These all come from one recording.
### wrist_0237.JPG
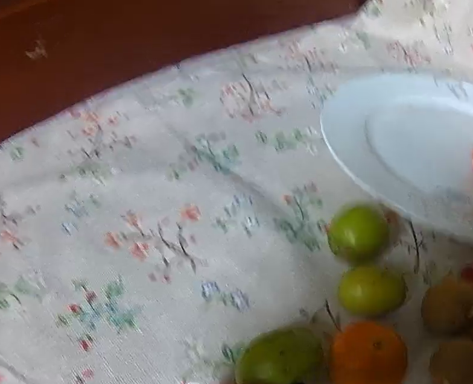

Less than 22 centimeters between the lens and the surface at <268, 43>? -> no
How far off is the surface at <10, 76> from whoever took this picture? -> around 29 centimeters
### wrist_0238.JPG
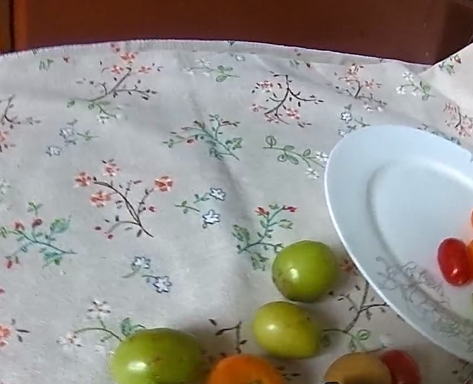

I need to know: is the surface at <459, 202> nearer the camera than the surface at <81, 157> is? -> no
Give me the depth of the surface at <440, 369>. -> around 20 centimeters
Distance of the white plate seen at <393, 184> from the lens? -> around 30 centimeters
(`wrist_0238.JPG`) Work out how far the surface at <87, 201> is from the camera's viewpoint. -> around 23 centimeters
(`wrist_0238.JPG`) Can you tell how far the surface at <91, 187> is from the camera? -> around 24 centimeters
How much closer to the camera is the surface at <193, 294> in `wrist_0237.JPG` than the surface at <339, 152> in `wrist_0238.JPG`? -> 8 centimeters
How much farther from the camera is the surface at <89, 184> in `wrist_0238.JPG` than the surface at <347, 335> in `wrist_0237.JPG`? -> 8 centimeters
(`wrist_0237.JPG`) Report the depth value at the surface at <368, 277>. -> around 19 centimeters
